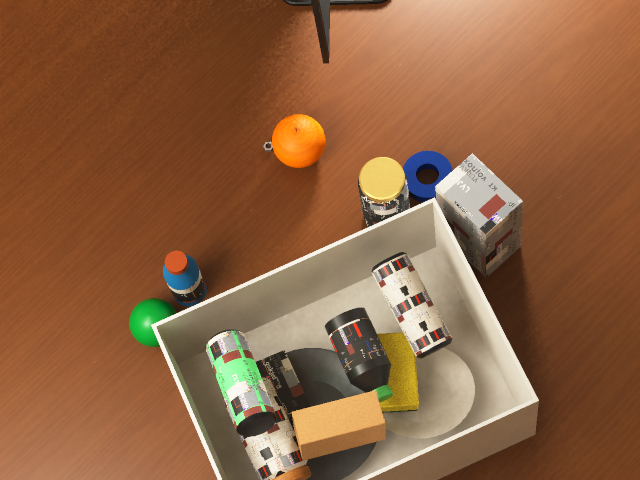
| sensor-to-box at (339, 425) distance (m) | 2.2 |
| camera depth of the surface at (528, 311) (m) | 2.4 |
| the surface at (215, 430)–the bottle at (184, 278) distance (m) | 0.2 |
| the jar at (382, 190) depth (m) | 2.3 |
